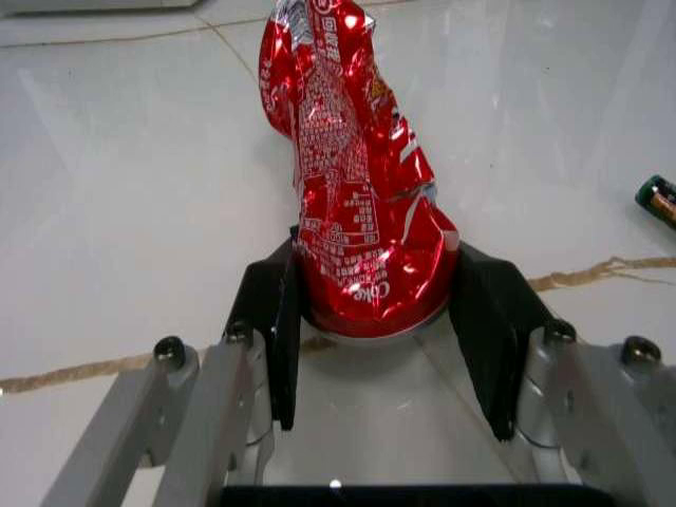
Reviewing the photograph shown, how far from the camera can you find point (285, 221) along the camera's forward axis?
145 millimetres

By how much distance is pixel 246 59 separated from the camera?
9.79 inches

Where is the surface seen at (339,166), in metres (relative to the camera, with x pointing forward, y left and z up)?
(0.126, -0.001, 0.024)

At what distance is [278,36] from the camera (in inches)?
6.01

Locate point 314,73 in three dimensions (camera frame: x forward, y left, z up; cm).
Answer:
(13.4, 0.9, 5.4)

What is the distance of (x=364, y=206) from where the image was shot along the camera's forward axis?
123mm

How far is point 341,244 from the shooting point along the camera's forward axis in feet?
0.393

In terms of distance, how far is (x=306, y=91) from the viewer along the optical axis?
0.136 m

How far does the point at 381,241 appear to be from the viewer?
0.120 m

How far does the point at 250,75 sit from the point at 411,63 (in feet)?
0.355

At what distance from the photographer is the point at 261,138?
18.4 centimetres

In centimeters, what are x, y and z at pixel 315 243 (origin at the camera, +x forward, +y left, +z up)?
(12.0, 0.8, 0.3)

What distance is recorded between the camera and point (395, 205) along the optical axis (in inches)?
4.81
